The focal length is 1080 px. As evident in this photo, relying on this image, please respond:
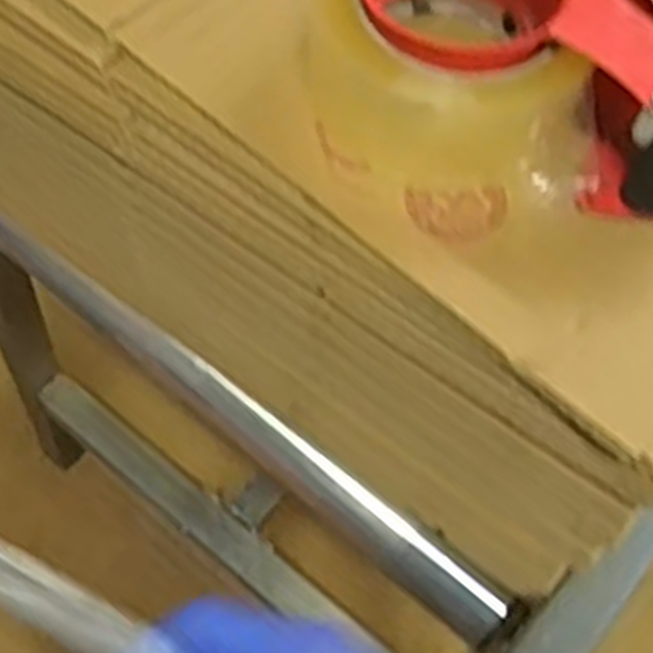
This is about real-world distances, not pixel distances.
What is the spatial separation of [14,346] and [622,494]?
0.842 meters

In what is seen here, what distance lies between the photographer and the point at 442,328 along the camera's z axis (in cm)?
41.7

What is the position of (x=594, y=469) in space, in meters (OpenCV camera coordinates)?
(0.102, 0.055, 0.421)

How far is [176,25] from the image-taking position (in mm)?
456

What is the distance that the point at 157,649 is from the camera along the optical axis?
0.308m

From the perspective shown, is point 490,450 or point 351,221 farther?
point 490,450

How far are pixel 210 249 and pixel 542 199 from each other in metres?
0.150

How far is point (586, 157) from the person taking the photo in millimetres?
426

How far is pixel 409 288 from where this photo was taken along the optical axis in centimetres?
41.5

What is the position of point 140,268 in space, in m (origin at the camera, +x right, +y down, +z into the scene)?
(-0.096, -0.030, 0.551)

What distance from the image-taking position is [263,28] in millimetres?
454

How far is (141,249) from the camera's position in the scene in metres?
0.538

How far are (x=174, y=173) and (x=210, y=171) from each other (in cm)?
2.2

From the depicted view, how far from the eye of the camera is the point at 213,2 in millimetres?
462

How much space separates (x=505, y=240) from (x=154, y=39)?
0.169 meters

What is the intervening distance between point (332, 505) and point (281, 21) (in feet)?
2.196

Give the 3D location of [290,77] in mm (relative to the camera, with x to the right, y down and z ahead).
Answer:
(-15, -102, 445)

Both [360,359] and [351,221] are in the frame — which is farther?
[360,359]

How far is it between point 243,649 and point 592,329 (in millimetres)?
183

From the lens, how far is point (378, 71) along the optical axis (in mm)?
441
